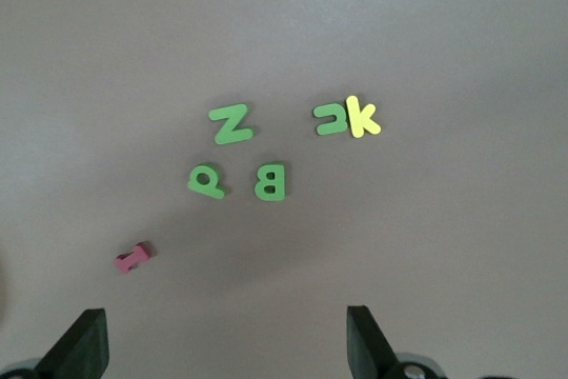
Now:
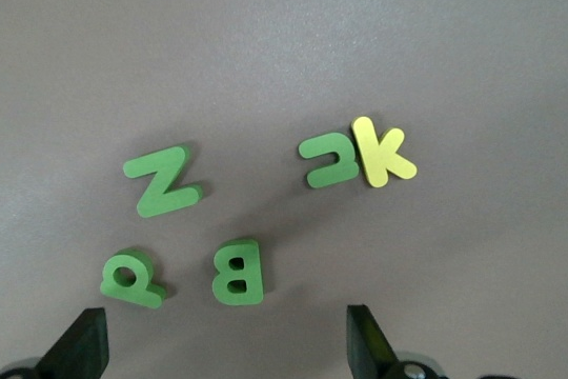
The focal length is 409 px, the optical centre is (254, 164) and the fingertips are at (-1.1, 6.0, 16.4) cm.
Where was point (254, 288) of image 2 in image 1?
[279, 191]
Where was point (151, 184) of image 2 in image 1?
[225, 125]
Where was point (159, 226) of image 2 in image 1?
[226, 151]
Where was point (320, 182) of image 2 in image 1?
[324, 132]
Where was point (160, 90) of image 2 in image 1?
[233, 68]
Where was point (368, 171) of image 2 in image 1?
[352, 127]
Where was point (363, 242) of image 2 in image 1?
[346, 170]
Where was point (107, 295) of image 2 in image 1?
[191, 189]
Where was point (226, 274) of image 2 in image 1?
[264, 181]
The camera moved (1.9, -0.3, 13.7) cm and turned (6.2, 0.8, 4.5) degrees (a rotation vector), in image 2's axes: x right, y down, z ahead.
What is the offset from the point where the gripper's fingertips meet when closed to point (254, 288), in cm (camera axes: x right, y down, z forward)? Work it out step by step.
Same point in image 1: (279, 191)
Lens distortion: small
Corrected for the turn = (279, 191) rotated by (-6.2, -0.8, -4.5) degrees = (277, 234)
Shift in y = 234 - 288 = -54 px
Pixels from centre = 234 - 164 = 70 px
Depth = (focal length * move down - pixels from centre * move ahead) / shift = (409 * (-0.3) - 70 * 13.7) / (-54) = (-122.7 - 959) / (-54) = -1081.7 / (-54) = 20.0 cm
Right of the camera = (x - centre x) * depth / focal length = (254 - 254) * 20.0 / 409 = 0.0 cm
Down from the camera = (y - centre y) * depth / focal length = (288 - 164) * 20.0 / 409 = 6.1 cm
From the fingertips = (right, down, depth) - fingertips = (0.0, 6.1, 20.0) - (-1.1, 6.0, 16.4) = (1.1, 0.1, 3.6) cm
Would the fingertips close on that exact spot? no
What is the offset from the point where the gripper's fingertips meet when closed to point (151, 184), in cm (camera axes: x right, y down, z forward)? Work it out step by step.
Same point in image 1: (225, 125)
Lens distortion: small
Corrected for the turn = (225, 125) rotated by (-6.2, -0.8, -4.5) degrees = (218, 172)
Shift in x = 218 - 151 = 67 px
Pixels from centre = 218 - 254 = -36 px
Depth = (focal length * move right - pixels from centre * move ahead) / shift = (409 * 1.9 - (-36) * 13.7) / 67 = (777.1 - (-493.2)) / 67 = 1270.3 / 67 = 19.0 cm
Right of the camera = (x - centre x) * depth / focal length = (151 - 254) * 19.0 / 409 = -4.8 cm
Down from the camera = (y - centre y) * depth / focal length = (184 - 164) * 19.0 / 409 = 0.9 cm
From the fingertips = (right, down, depth) - fingertips = (-4.8, 0.9, 19.0) - (-1.1, 6.0, 16.4) = (-3.7, -5.1, 2.6) cm
Would the fingertips close on that exact spot? no
